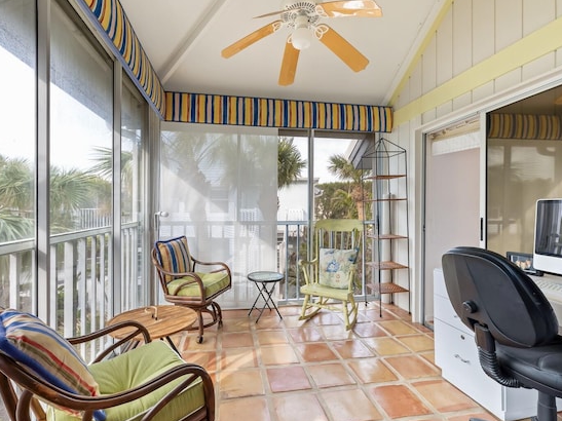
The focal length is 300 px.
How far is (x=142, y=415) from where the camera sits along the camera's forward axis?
1.08 m

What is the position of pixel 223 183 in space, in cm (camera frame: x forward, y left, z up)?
(345, 66, 31)

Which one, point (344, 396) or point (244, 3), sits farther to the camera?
point (244, 3)

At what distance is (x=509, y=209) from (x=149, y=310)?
2.70 meters

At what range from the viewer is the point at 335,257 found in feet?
11.0

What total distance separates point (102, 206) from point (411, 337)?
9.40 feet

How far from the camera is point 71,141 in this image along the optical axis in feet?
5.40

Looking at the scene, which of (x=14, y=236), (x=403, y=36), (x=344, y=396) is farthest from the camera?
(x=403, y=36)

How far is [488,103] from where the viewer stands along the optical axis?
2.41 m

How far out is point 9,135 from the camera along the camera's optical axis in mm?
1173

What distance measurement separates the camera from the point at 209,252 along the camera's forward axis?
347 cm

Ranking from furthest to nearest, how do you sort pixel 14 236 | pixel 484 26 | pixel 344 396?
pixel 484 26, pixel 344 396, pixel 14 236

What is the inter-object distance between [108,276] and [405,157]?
3.19 meters

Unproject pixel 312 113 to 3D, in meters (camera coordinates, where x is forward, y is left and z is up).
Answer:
(3.59, -0.37, 1.15)

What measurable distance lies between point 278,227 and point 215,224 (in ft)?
2.60

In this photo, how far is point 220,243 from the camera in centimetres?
348

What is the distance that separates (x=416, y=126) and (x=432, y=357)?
223 centimetres

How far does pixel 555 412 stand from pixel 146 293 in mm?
3099

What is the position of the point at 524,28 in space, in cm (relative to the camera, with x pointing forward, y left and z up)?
(213, -166, 125)

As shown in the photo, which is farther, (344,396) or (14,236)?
(344,396)

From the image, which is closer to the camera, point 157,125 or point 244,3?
point 244,3

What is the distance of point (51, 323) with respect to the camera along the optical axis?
144 centimetres

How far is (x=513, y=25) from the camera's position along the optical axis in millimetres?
2207
